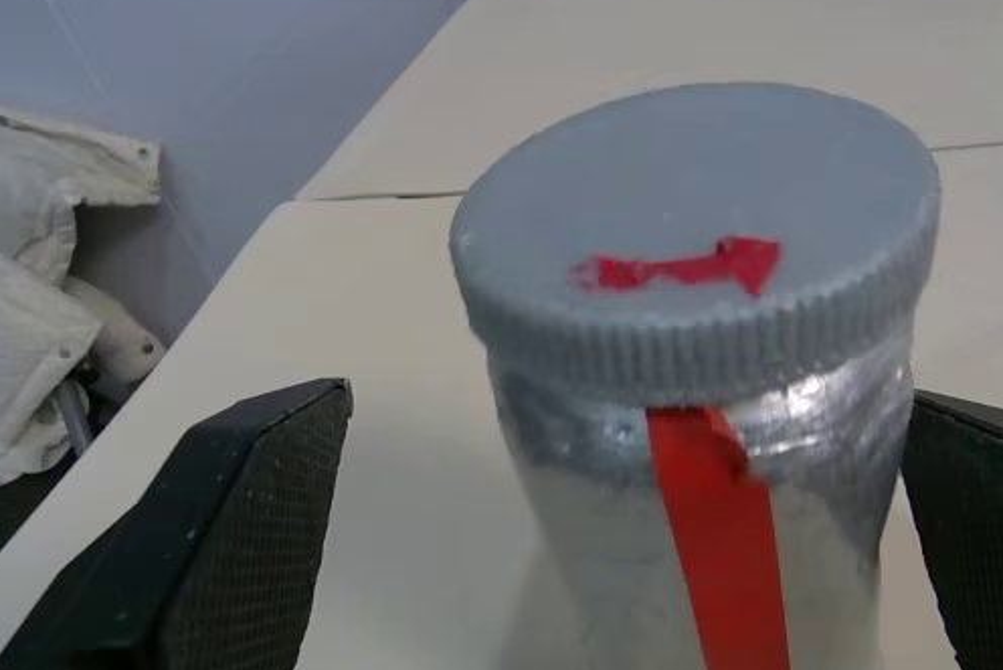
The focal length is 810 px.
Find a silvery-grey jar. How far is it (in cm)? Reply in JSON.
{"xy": [698, 581], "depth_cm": 7.6}
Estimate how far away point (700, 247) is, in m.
0.07
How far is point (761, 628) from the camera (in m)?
0.08
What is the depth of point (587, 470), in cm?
7.4
